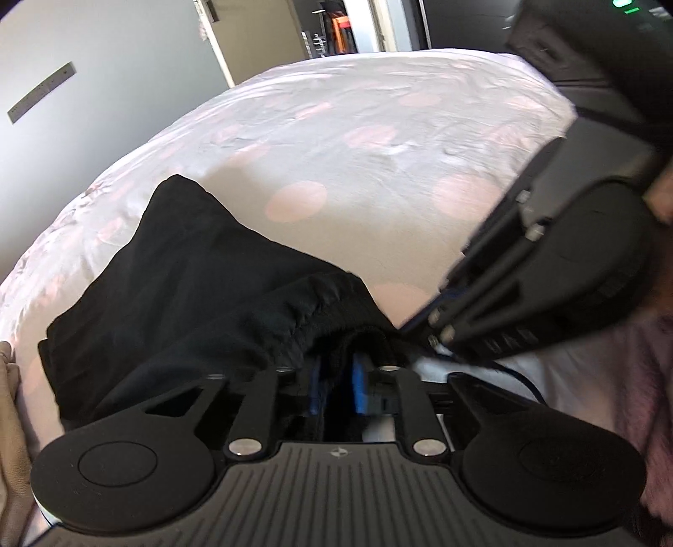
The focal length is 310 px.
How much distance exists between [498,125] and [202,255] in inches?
15.98

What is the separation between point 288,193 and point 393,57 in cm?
68.9

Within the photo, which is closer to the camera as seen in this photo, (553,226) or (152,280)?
(553,226)

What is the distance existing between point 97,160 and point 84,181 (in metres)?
0.140

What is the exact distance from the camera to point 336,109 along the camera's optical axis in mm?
497

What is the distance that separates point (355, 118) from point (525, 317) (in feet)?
1.536

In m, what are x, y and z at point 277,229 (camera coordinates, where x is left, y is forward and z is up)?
(0.061, 0.312, 0.053)

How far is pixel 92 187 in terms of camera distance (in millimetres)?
745

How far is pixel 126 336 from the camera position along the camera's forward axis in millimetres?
244

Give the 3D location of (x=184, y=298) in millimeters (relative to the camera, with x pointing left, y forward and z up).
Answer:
(129, 240, -15)

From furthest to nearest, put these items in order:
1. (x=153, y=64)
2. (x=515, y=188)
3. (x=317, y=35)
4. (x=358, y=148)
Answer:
1. (x=317, y=35)
2. (x=153, y=64)
3. (x=358, y=148)
4. (x=515, y=188)

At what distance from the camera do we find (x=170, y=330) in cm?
23.0

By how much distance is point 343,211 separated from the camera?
306mm

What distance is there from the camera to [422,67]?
0.603 m

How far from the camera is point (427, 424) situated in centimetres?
6.7

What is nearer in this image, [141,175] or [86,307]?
[86,307]

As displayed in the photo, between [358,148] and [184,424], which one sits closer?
[184,424]

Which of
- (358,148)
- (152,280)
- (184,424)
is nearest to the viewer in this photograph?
(184,424)

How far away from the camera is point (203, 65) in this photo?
142.0 centimetres

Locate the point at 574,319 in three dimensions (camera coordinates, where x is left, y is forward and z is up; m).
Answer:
(-0.062, 0.065, -0.010)

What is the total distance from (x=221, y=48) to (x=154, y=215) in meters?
1.747

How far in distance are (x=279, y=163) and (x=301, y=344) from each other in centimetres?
33.1

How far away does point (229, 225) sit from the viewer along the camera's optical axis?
28.0cm
